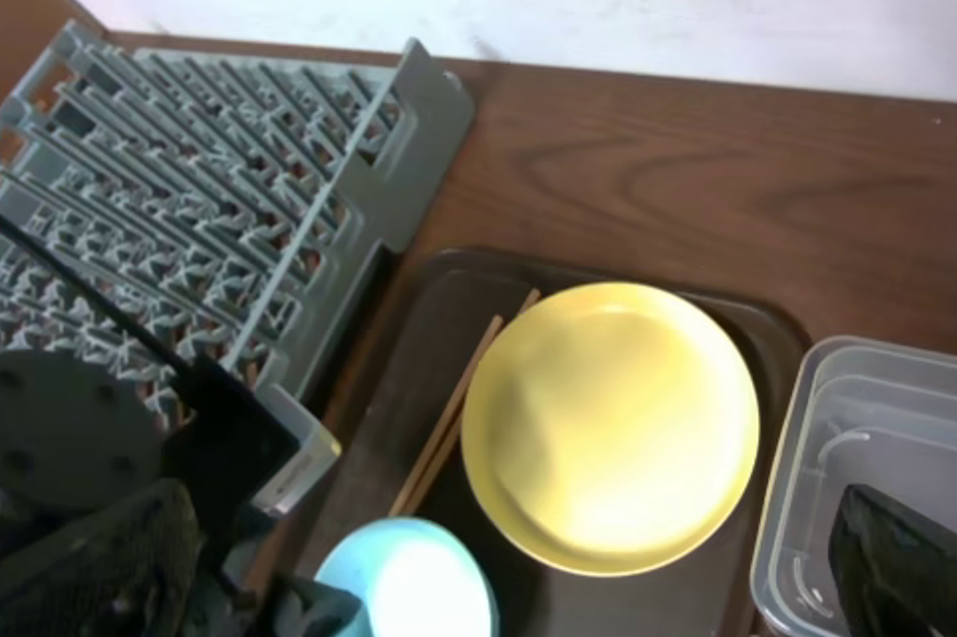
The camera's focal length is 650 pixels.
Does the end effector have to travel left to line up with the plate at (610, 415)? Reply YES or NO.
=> NO.
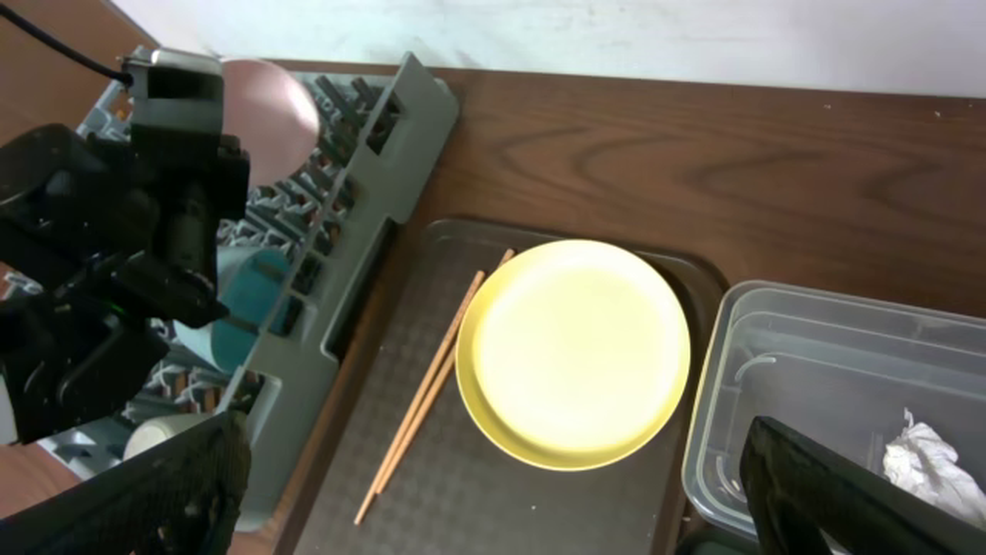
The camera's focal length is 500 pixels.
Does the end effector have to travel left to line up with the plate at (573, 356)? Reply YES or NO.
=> NO.
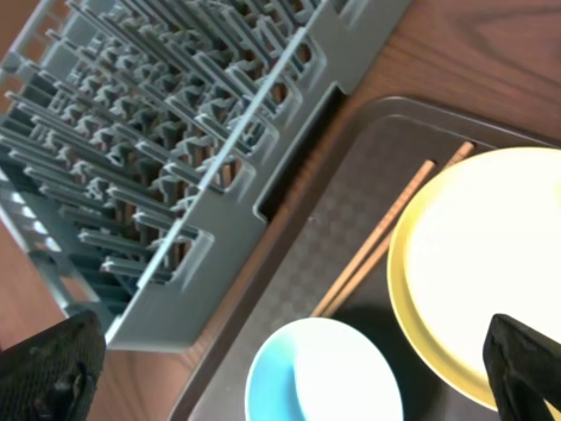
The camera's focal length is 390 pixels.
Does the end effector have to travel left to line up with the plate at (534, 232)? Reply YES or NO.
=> NO.
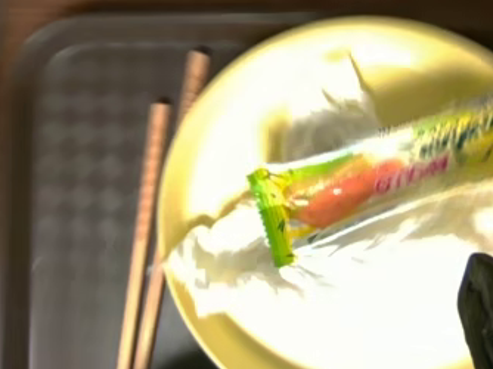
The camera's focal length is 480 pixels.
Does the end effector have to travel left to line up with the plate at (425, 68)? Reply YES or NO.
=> NO.
